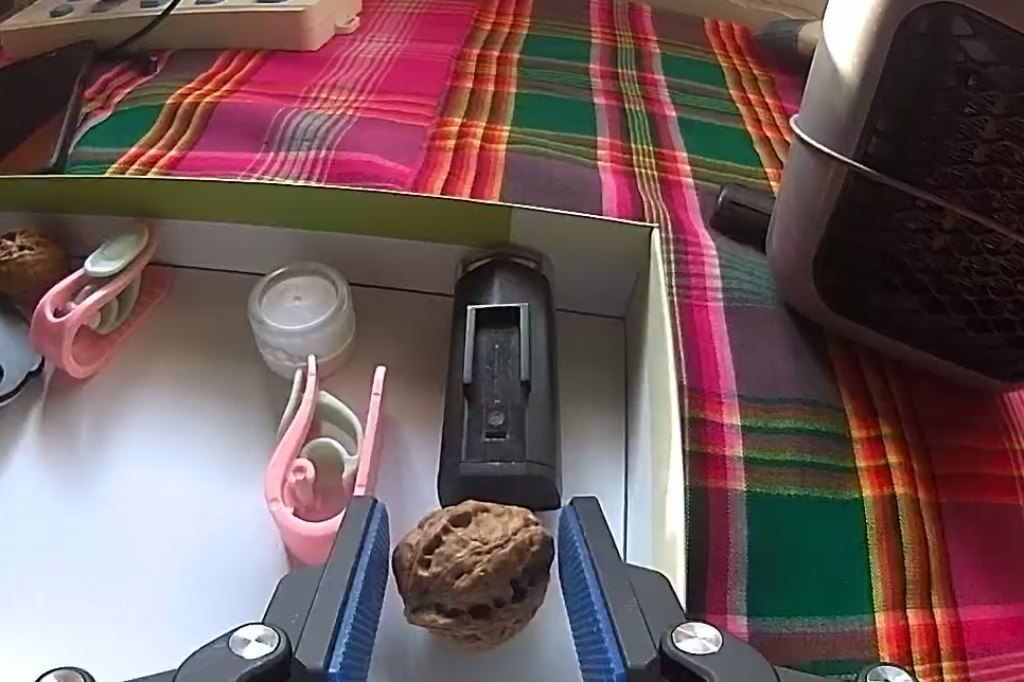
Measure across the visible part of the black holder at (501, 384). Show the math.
Physical size ≈ 2.4 cm
Opposite edges: (447, 382), (557, 382)
Size in pixels = 557 − 447 = 110 px
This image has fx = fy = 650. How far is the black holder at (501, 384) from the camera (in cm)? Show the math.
Distance from the camera = focal length × physical size ÷ size in pixels = 650 × 2.4 ÷ 110 = 14.2 cm
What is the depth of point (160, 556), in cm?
13.3
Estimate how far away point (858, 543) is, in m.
0.141
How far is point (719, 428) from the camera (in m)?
0.164
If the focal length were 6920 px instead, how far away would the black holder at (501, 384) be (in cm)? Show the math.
Distance from the camera = focal length × physical size ÷ size in pixels = 6920 × 2.4 ÷ 110 = 151.0 cm
